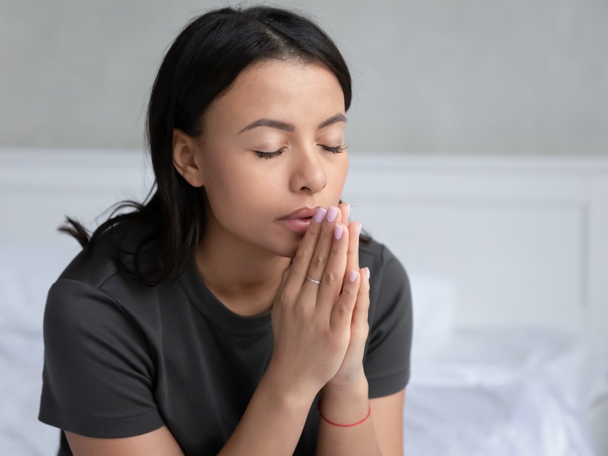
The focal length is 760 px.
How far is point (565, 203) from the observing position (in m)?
2.18

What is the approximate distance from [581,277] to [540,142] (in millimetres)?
416

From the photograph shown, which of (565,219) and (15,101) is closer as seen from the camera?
(565,219)

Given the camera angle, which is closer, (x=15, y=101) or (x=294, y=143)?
(x=294, y=143)

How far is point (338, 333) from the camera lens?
0.98m

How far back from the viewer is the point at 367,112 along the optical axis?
7.82 feet

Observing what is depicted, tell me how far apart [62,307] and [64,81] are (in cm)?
178

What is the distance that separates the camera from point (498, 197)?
86.8 inches

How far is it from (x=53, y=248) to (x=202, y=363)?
1246mm

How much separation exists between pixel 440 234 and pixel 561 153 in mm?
435

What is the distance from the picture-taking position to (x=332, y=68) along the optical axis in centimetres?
103

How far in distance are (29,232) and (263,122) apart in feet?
5.96

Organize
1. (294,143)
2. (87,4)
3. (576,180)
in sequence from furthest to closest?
(87,4) → (576,180) → (294,143)

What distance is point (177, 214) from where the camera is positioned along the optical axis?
1102mm

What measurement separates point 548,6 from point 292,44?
1.47 metres

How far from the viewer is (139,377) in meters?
1.05

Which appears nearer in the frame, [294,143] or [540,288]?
[294,143]

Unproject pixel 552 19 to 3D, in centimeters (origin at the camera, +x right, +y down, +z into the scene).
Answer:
(72, -61, 222)

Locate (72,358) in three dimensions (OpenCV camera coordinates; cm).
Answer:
(-31, 17, 101)

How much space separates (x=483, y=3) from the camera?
2257 millimetres

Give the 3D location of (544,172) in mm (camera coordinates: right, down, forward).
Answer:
(686, -159, 2172)

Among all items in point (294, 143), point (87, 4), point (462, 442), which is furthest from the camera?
point (87, 4)

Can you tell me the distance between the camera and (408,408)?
1584 millimetres
